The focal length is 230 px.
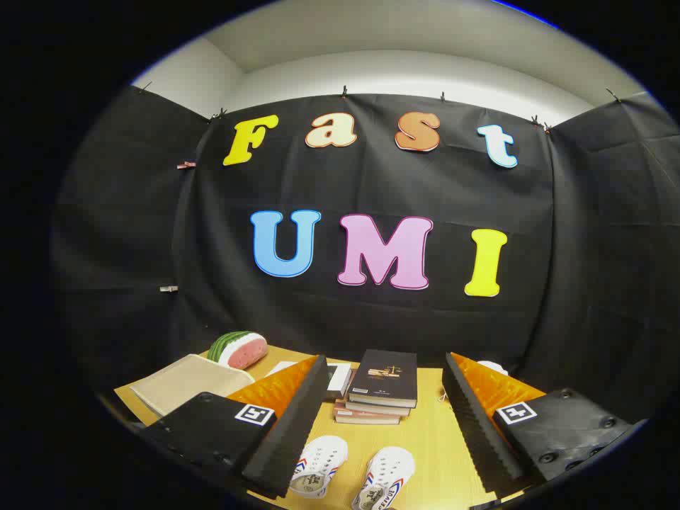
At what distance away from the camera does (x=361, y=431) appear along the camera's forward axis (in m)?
0.41

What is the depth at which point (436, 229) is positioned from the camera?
33.69 inches

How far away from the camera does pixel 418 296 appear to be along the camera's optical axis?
0.88 meters

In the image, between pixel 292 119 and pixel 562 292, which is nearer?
pixel 562 292

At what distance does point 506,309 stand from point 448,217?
0.52 m

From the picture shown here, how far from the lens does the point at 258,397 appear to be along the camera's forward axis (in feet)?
0.29

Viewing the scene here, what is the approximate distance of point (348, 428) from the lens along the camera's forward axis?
419mm

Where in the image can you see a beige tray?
[188,382]

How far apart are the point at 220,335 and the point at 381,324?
885 millimetres

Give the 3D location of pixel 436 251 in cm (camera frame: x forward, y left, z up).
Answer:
(85.8, -37.8, 2.0)

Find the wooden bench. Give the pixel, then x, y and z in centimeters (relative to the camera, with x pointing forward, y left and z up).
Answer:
[429, 432], at (36.7, -18.1, -49.2)

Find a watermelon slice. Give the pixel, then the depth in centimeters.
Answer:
(238, 348), 67.5 centimeters

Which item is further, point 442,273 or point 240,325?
point 240,325

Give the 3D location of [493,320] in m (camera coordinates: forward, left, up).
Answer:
(0.789, -0.636, -0.321)

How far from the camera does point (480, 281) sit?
81.0 cm

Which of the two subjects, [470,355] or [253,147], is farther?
[253,147]

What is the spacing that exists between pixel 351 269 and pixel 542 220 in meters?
0.89

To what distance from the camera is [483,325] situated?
80.2 centimetres

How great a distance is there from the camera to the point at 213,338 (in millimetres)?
1103

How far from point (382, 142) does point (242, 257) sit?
89.3 centimetres
